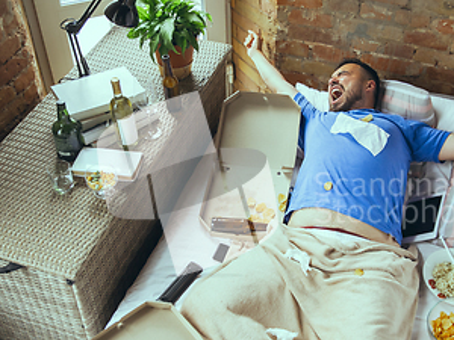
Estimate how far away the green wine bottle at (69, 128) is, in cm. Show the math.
Edge pixels: (62, 101), (71, 162)
Physical span ≈ 21.0 cm
Span in pixels = √((71 − 62)² + (162 − 101)²) = 62 px
Focal length ≈ 490 px
Distance from the camera = focal length × physical span ÷ span in pixels = 490 × 21.0 ÷ 62 = 166.0 cm
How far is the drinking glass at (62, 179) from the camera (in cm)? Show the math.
Edge pixels: (57, 158), (65, 194)
Physical span ≈ 12.4 cm
Span in pixels = √((65 − 57)² + (194 − 158)²) = 37 px
Distance from the camera = focal length × physical span ÷ span in pixels = 490 × 12.4 ÷ 37 = 164.2 cm
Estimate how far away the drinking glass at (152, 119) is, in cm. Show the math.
Edge pixels: (149, 105), (154, 139)
Physical span ≈ 13.0 cm
Span in pixels = √((154 − 149)² + (139 − 105)²) = 34 px
Distance from the camera = focal length × physical span ÷ span in pixels = 490 × 13.0 ÷ 34 = 187.4 cm
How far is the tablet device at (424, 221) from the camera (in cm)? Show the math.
Edge pixels: (424, 197), (424, 241)
Physical span ≈ 16.9 cm
Span in pixels = 241 − 197 = 44 px
Distance from the camera = focal length × physical span ÷ span in pixels = 490 × 16.9 ÷ 44 = 188.2 cm
